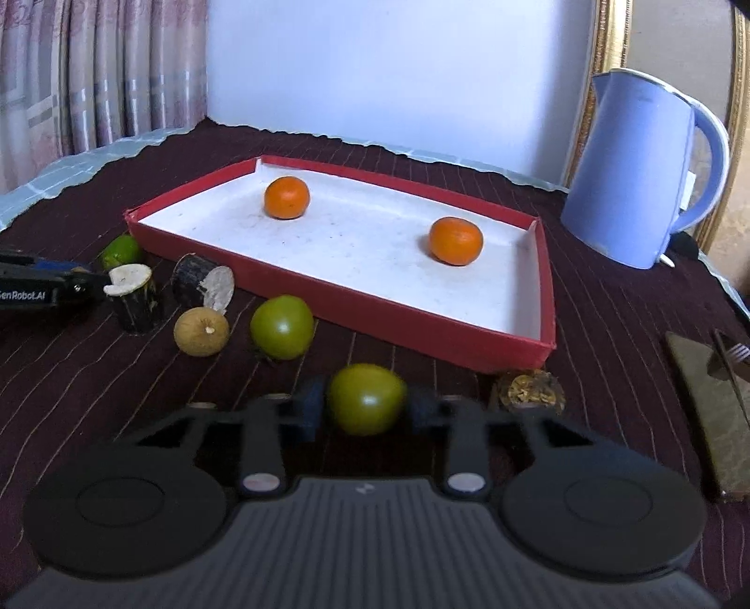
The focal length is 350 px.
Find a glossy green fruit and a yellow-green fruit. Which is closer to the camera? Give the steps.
Glossy green fruit: pixel (365, 394), depth ≈ 12.5 cm
Yellow-green fruit: pixel (201, 330), depth ≈ 16.7 cm
Depths: 12.5 < 16.7
Answer: glossy green fruit
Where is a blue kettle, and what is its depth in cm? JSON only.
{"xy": [628, 180], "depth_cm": 30.0}
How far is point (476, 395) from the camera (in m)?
0.174
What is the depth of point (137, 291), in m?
0.171
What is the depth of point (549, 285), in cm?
21.0
